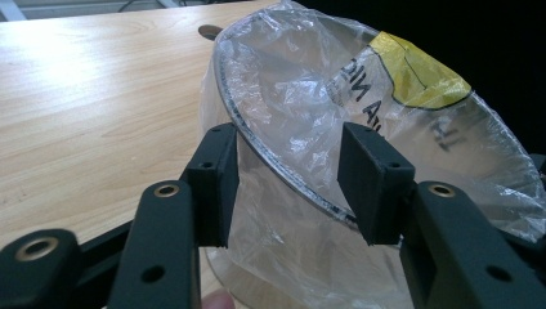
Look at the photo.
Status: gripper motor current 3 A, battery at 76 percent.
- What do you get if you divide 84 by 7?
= Twelve
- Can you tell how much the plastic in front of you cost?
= No, I can't tell its price from the photo.
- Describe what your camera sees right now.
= Black gripper jaws are positioned around the rim of an open, clear plastic bag with some printing on it, on a light wooden surface.
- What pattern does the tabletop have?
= Light wood grain
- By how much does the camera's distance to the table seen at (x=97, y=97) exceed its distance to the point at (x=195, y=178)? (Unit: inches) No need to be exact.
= 8
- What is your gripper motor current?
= My gripper motor current is 3 A.
